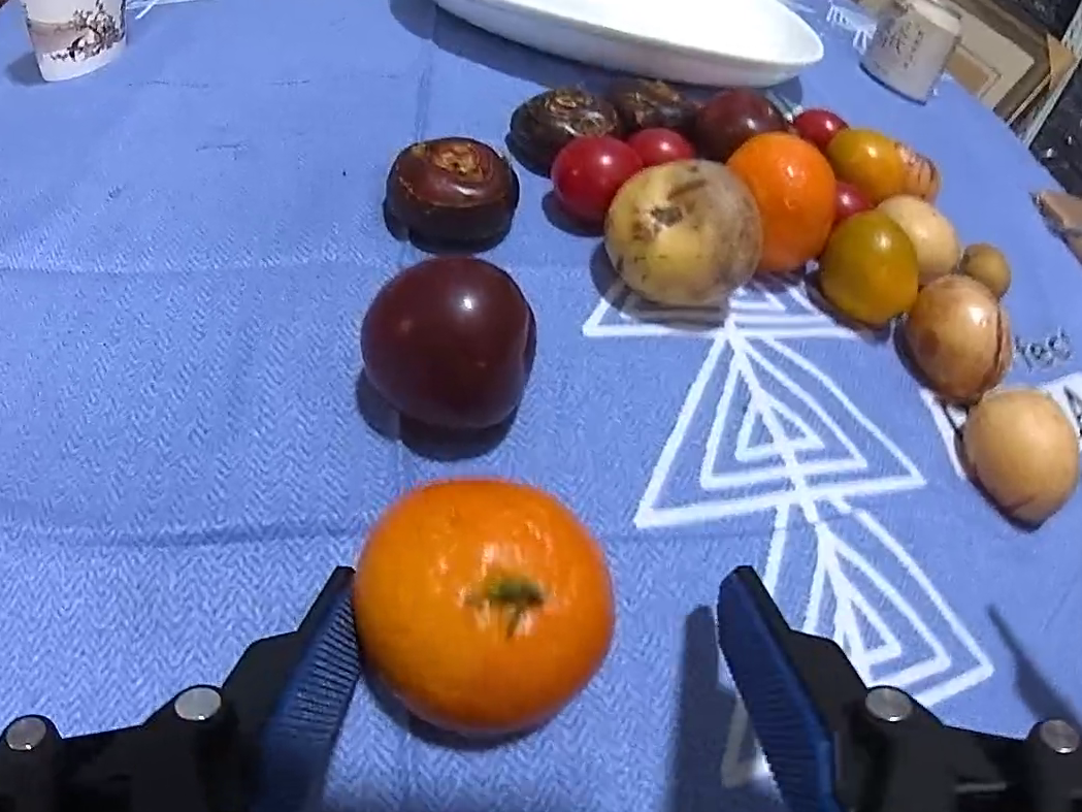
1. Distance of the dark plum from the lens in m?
0.125 meters
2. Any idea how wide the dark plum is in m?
0.037 meters
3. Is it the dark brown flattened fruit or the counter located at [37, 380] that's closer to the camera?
the counter
